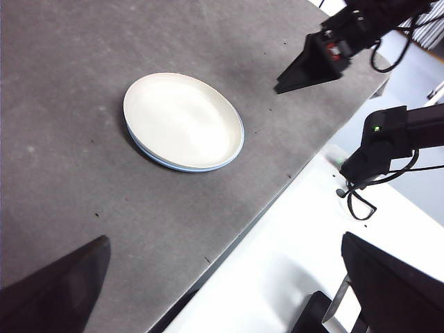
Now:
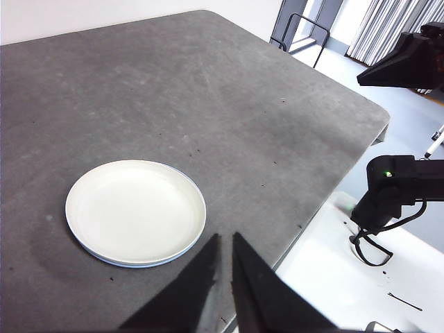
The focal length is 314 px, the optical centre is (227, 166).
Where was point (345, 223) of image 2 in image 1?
[334, 176]
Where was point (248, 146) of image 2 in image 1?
[243, 90]
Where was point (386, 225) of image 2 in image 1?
[373, 180]
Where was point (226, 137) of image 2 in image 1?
[221, 77]
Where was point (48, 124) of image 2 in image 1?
[28, 48]
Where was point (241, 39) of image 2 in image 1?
out of view
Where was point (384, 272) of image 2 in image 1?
[365, 226]
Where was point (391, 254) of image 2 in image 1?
[375, 209]
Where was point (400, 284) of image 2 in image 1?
[379, 237]
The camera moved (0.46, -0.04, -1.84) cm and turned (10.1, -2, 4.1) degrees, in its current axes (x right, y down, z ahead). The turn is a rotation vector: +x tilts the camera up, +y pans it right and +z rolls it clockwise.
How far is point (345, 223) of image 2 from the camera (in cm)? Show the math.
Match in image 1: (334, 176)
Lens distortion: small
Without the rotation = (334, 176) rotated by (-10.1, 2, -4.1) degrees = (351, 224)
Disparity in x = 351 - 345 = 6 px, too small to triangulate
Depth by eye ≈ 59.3 cm
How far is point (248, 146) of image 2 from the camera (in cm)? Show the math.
Match in image 1: (243, 90)
Lens distortion: small
Without the rotation = (243, 90) rotated by (-10.1, 2, -4.1) degrees = (250, 145)
Disparity in x = 250 - 248 = 2 px, too small to triangulate
Depth by eye ≈ 69.4 cm
